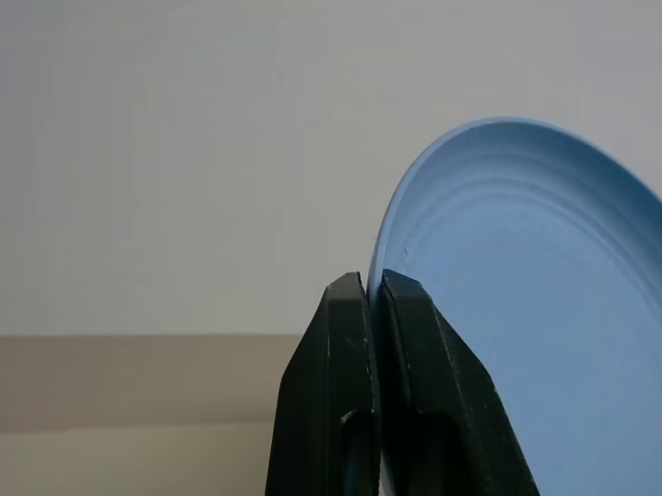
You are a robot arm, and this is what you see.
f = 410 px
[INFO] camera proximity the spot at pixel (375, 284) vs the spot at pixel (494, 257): spot at pixel (375, 284)
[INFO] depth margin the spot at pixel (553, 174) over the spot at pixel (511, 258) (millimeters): 24
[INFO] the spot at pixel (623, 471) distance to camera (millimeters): 136
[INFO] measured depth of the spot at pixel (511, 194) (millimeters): 162
